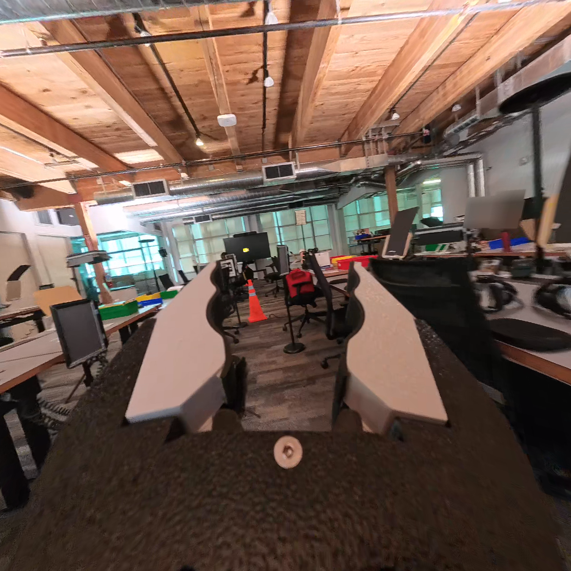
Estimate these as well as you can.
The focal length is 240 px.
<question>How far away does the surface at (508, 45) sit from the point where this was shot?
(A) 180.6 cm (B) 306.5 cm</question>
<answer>(B)</answer>
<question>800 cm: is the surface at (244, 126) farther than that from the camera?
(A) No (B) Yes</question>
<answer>(A)</answer>
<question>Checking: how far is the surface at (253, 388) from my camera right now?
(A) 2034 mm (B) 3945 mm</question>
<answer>(A)</answer>
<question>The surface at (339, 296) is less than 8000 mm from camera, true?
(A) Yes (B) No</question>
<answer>(A)</answer>
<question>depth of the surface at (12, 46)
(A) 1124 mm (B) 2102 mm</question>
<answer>(B)</answer>
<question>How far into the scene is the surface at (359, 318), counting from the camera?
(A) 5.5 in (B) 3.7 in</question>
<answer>(B)</answer>
